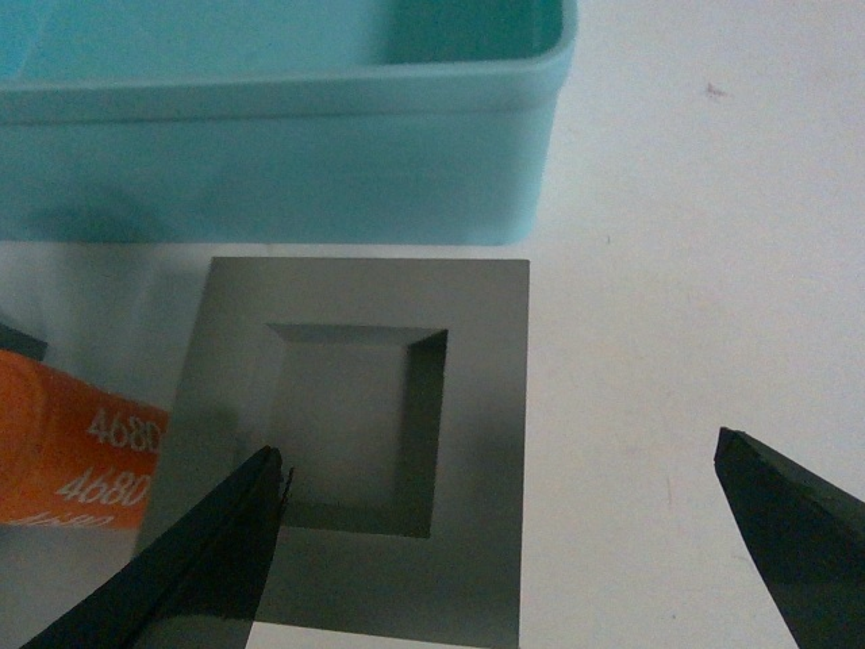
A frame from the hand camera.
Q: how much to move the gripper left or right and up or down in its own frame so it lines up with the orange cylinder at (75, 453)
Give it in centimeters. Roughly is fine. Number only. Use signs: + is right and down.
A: [-11, 3]
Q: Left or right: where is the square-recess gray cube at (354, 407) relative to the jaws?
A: left
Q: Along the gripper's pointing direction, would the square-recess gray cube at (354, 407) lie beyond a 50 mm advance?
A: No
